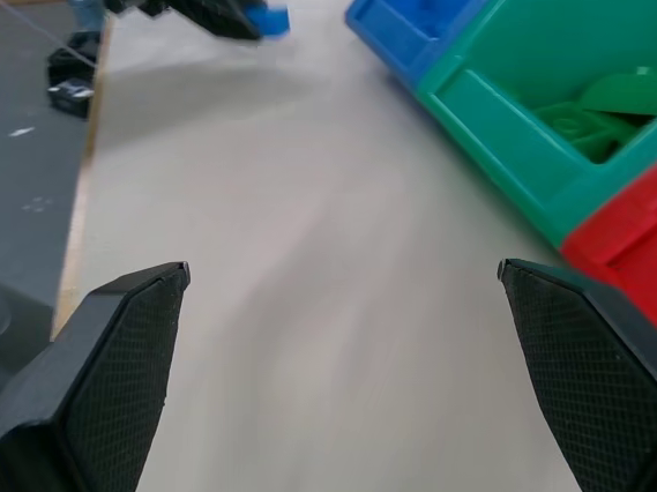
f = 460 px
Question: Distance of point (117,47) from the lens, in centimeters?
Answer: 34.7 centimeters

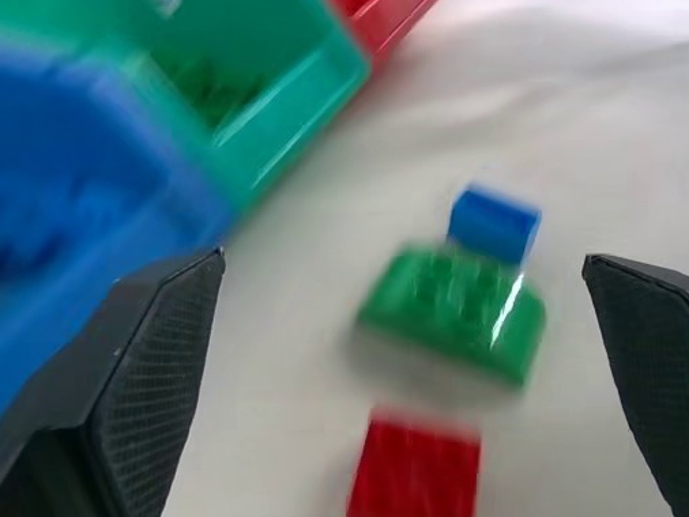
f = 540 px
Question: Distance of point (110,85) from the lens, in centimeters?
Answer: 16.8 centimeters

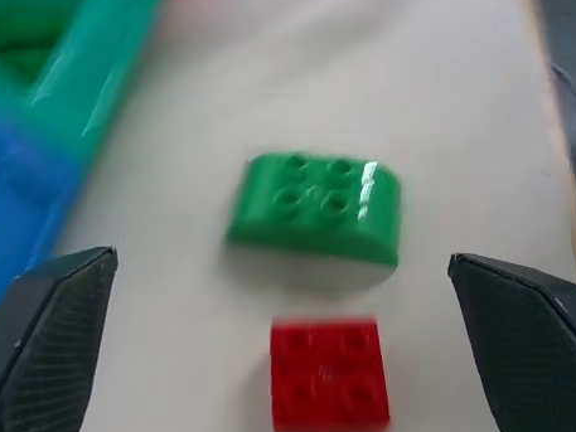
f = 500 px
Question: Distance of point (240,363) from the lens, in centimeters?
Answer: 15.4 centimeters

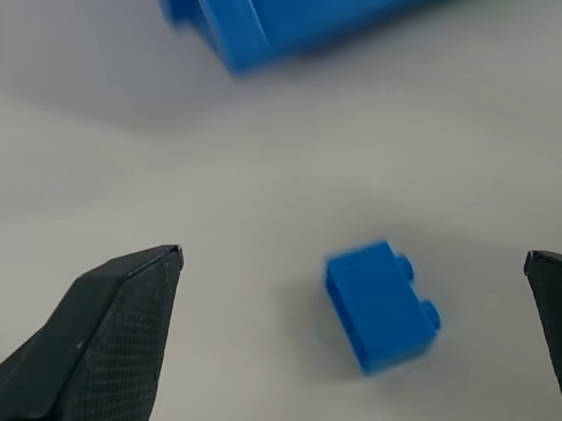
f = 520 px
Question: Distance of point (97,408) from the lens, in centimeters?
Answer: 6.5 centimeters

